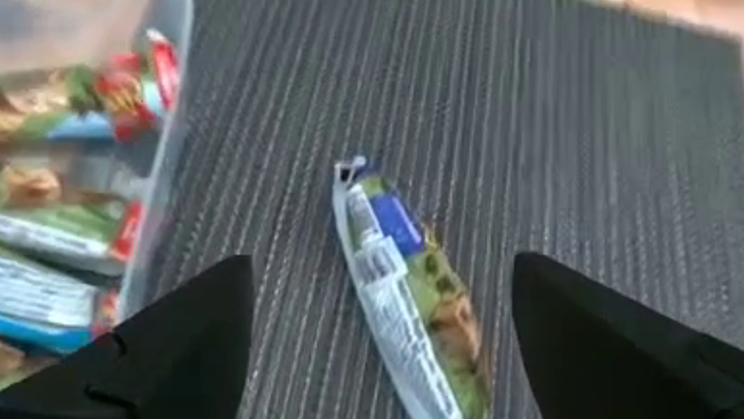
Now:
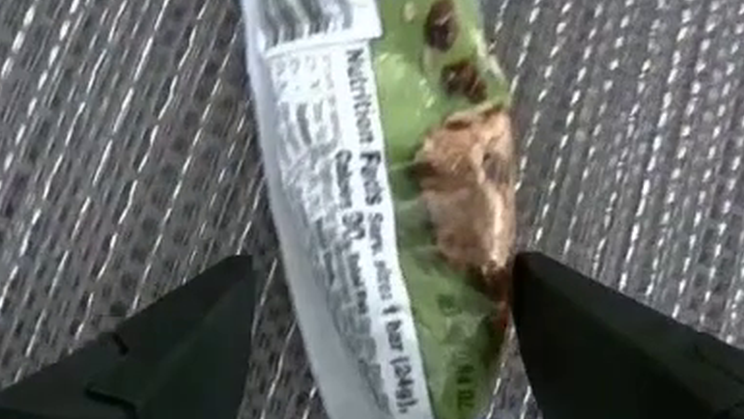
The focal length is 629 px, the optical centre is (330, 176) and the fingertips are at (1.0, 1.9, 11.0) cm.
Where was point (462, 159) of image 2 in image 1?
[452, 316]
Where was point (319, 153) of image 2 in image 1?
[395, 323]
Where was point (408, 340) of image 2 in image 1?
[446, 388]
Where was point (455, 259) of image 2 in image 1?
[458, 355]
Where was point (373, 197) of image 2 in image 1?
[420, 336]
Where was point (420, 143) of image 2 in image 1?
[433, 312]
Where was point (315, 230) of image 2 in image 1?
[395, 356]
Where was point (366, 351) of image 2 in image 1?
[431, 397]
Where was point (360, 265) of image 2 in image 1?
[421, 363]
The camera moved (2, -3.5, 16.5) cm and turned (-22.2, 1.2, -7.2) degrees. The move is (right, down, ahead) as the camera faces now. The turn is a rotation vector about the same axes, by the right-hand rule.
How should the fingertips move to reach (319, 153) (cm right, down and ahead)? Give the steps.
In image 1: (395, 323)
Lens distortion: small
With the camera's turn undone = (395, 323) rotated by (22.2, -1.2, 7.2) degrees = (377, 83)
Shift in y = 83 - 153 = -70 px
Pixels from centre = 83 - 176 = -93 px
Depth = (focal length · move down - pixels from centre · move ahead) / shift = (629 · (-3.5) - (-93) · 16.5) / (-70) = (-2201.5 - (-1534.5)) / (-70) = -667 / (-70) = 9.5 cm
Right of the camera = (x - centre x) · depth / focal length = (319 - 330) · 9.5 / 629 = -0.2 cm
Down from the camera = (y - centre y) · depth / focal length = (153 - 176) · 9.5 / 629 = -0.3 cm
Offset = (right, down, depth) - fingertips = (-0.2, -0.3, 9.5) - (1.0, 1.9, 11.0) = (-1.2, -2.2, -1.5) cm
Is that point where the fingertips would close? no
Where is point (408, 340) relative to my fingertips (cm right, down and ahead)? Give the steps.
In image 1: (446, 388)
Lens distortion: small
With the camera's turn undone = (446, 388) rotated by (22.2, -1.2, 7.2) degrees = (415, 148)
Shift in y = 148 - 340 = -192 px
Pixels from centre = 148 - 176 = -28 px
Depth = (focal length · move down - pixels from centre · move ahead) / shift = (629 · (-3.5) - (-28) · 16.5) / (-192) = (-2201.5 - (-462)) / (-192) = -1739.5 / (-192) = 9.1 cm
Right of the camera = (x - centre x) · depth / focal length = (408 - 330) · 9.1 / 629 = 1.1 cm
Down from the camera = (y - centre y) · depth / focal length = (340 - 176) · 9.1 / 629 = 2.4 cm
Offset = (right, down, depth) - fingertips = (1.1, 2.4, 9.1) - (1.0, 1.9, 11.0) = (0.1, 0.5, -1.9) cm
Is that point where the fingertips would close? yes
